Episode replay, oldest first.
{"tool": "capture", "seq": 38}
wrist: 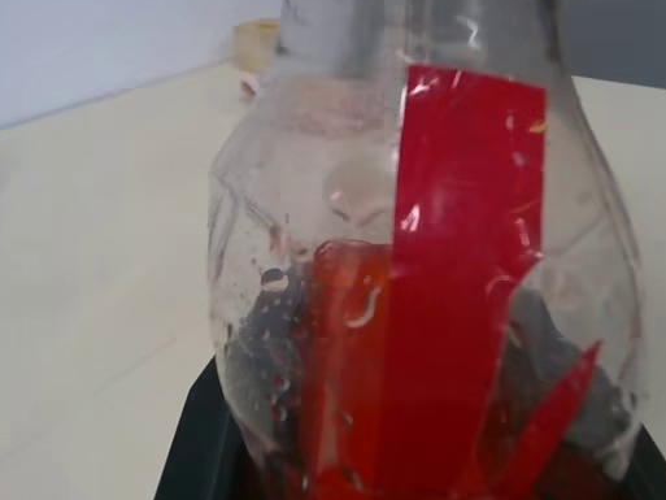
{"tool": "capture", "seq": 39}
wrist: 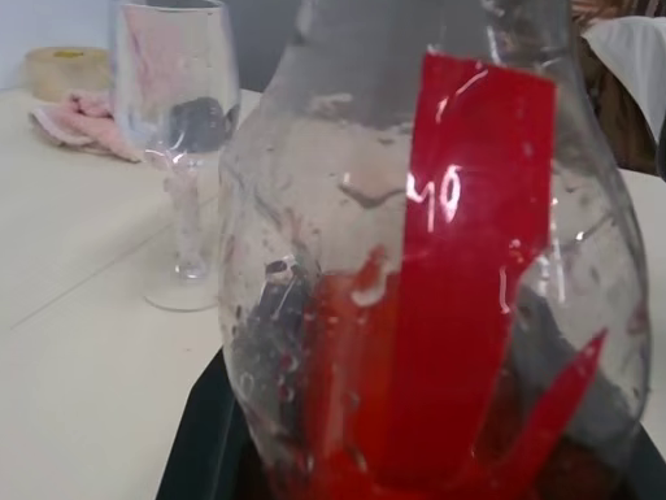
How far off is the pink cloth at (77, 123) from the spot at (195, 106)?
The distance is about 31.0 cm.
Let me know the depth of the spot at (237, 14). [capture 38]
Somewhere near 71.5 cm.
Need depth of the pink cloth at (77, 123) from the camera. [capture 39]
I'd say 51.7 cm.
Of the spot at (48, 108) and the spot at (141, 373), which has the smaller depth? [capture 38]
That's the spot at (141, 373).
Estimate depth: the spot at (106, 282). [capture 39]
Close to 33.3 cm.
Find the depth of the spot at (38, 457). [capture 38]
21.2 cm, roughly.
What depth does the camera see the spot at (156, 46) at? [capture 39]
About 24.9 cm.
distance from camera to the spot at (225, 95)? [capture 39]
28.1 cm from the camera.
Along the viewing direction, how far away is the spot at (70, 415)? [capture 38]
Roughly 22.9 cm from the viewpoint.
